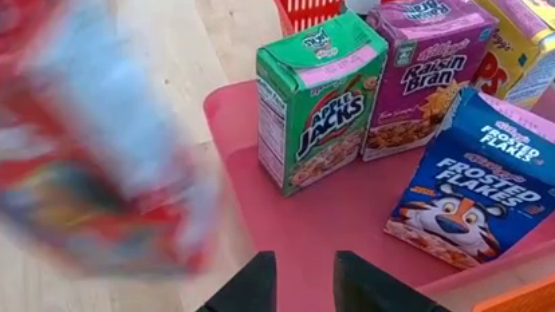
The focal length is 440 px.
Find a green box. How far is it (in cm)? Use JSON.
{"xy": [319, 68], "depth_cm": 25.7}
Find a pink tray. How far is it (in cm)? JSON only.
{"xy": [292, 224], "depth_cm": 33.6}
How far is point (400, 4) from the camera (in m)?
0.285
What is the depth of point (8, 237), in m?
0.331
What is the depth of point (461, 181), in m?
0.247
